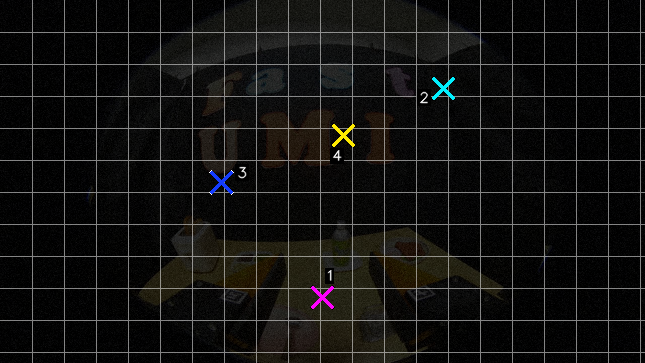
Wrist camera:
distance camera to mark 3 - 757 millimeters
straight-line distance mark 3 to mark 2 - 1534 millimeters
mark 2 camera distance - 685 millimeters
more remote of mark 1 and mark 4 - mark 4
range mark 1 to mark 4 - 747 millimeters
